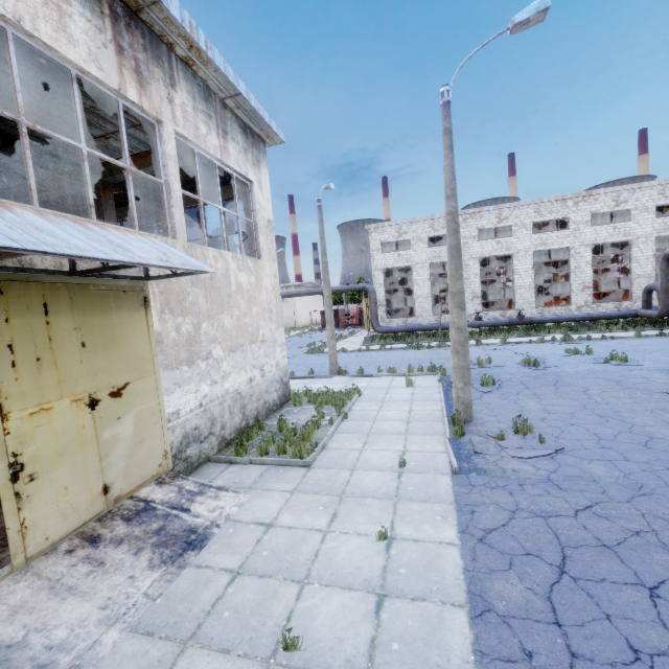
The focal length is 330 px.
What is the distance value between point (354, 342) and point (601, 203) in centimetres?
2408

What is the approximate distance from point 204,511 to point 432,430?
5846 millimetres

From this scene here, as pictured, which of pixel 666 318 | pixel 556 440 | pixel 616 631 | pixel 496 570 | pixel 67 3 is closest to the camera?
pixel 616 631

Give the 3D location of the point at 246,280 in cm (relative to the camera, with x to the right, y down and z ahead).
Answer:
(-279, -170, 1057)

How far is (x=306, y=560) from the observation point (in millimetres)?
4734

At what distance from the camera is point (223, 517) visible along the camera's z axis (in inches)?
231

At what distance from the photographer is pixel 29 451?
4664 millimetres

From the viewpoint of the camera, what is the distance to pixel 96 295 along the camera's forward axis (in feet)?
18.9

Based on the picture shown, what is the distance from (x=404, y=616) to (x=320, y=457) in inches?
171

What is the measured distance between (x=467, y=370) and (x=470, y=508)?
4.33 metres

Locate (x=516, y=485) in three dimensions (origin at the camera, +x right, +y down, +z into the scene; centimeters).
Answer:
(333, 276, 611)

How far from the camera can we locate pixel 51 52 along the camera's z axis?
5.43m

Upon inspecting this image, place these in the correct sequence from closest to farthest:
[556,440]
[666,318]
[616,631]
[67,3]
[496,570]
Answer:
[616,631] < [496,570] < [67,3] < [556,440] < [666,318]

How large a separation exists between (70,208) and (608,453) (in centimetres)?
2073

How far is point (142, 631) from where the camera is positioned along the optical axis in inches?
152

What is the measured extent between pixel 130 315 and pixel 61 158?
34.8ft

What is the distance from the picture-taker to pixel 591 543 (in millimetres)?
4598

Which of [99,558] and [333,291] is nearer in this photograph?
[99,558]

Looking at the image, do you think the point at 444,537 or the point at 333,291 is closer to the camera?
the point at 444,537

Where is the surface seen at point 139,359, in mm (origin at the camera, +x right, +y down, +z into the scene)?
(-3797, 478, 6516)

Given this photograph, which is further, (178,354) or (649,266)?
(649,266)

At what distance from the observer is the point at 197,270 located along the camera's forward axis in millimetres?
5812

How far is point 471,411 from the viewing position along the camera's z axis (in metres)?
9.32
